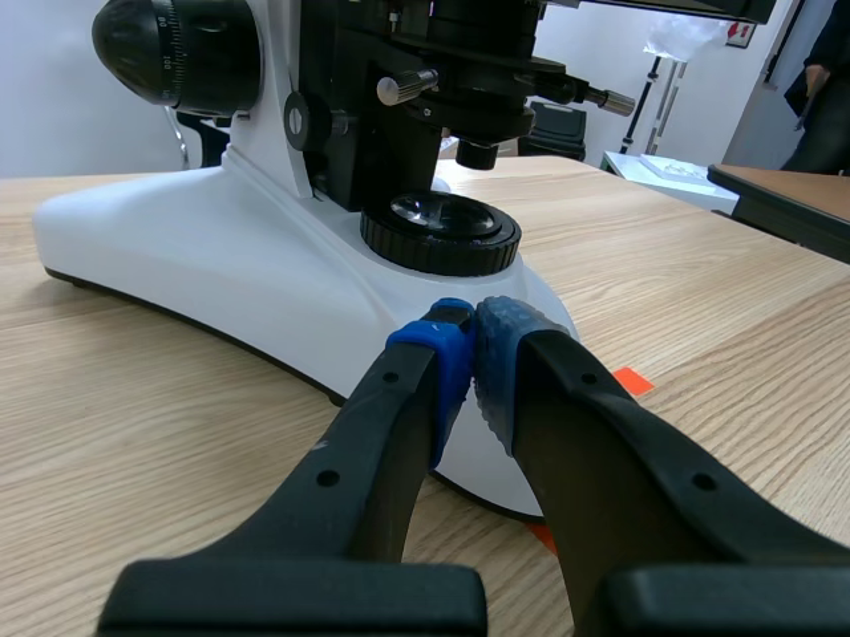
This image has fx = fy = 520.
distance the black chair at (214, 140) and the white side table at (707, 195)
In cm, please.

Roughly 124.4 cm

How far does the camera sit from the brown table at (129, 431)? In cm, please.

Roughly 20.0 cm

